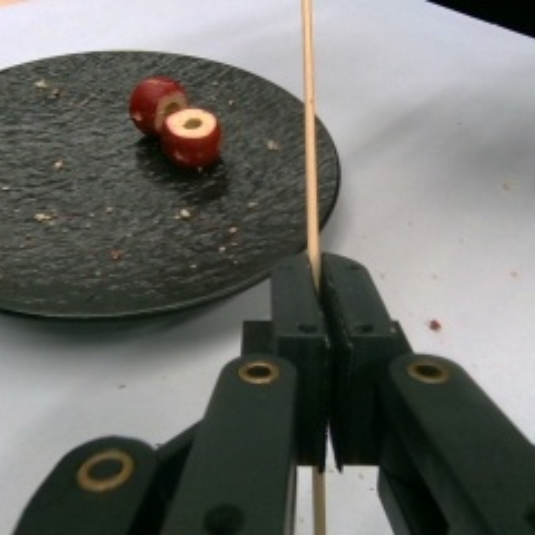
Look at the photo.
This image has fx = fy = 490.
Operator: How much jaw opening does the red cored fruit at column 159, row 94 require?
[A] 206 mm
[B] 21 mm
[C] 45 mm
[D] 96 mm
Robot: B
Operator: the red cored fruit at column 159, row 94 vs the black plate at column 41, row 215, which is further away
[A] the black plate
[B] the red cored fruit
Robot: B
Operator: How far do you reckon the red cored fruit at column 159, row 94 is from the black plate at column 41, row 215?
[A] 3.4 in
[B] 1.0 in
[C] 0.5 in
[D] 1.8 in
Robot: A
